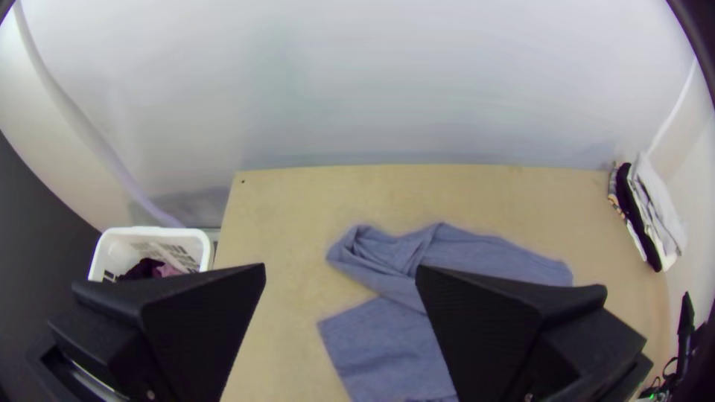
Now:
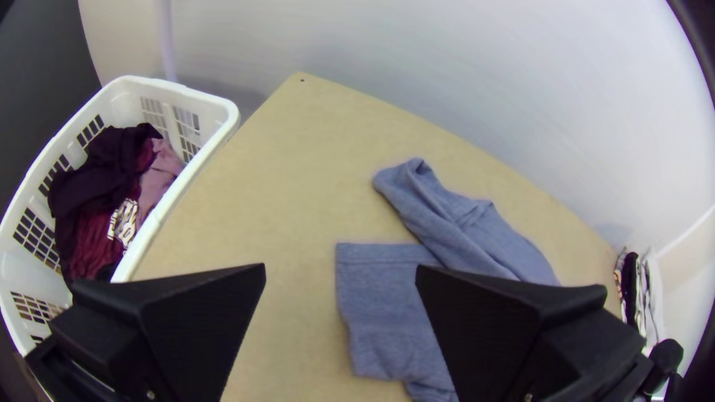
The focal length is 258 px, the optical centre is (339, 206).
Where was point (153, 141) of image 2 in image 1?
[159, 269]
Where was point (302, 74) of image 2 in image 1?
[240, 174]
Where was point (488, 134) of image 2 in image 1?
[427, 138]
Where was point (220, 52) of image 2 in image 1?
[170, 172]
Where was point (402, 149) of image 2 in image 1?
[345, 212]
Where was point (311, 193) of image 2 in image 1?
[286, 291]
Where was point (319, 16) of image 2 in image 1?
[228, 115]
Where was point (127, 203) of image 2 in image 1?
hidden
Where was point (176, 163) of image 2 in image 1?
hidden
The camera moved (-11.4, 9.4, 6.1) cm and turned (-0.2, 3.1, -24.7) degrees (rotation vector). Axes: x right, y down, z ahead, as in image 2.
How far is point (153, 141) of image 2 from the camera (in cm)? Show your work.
Match in image 1: (159, 269)
Lens distortion: too large to triangulate
Depth by eye ≈ 46.7 cm
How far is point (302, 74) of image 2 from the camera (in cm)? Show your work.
Match in image 1: (240, 174)
Lens distortion: too large to triangulate
Depth by eye ≈ 43.3 cm
